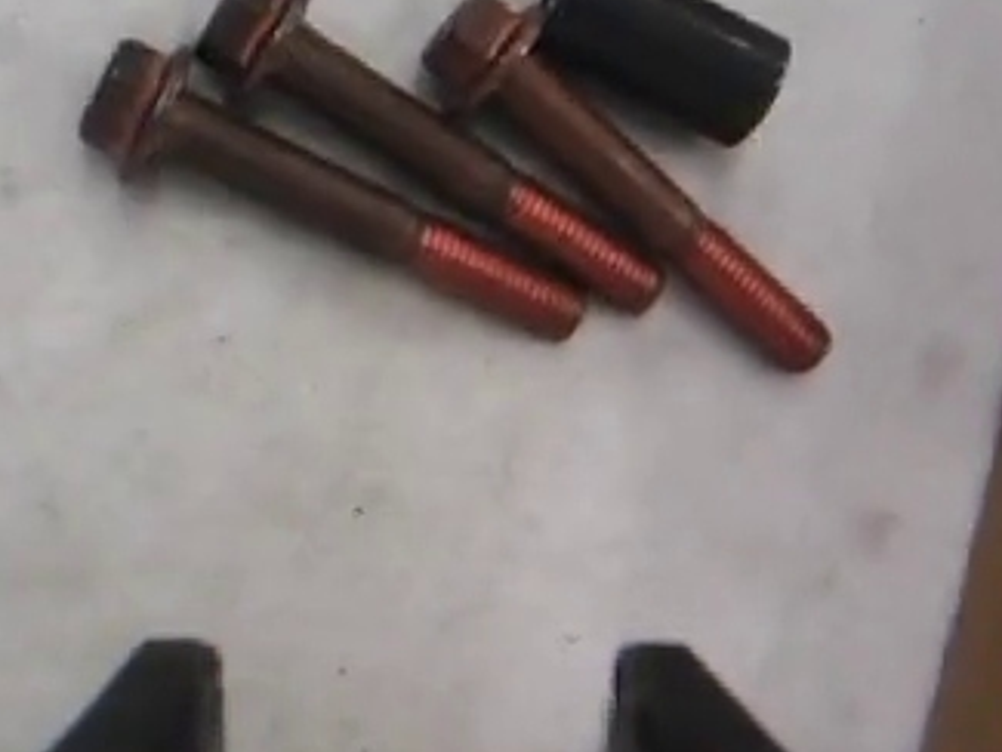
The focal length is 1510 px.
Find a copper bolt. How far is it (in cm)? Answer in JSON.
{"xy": [482, 60], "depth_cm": 20.3}
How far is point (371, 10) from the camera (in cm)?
21.5
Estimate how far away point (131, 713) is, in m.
0.100
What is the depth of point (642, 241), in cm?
21.9
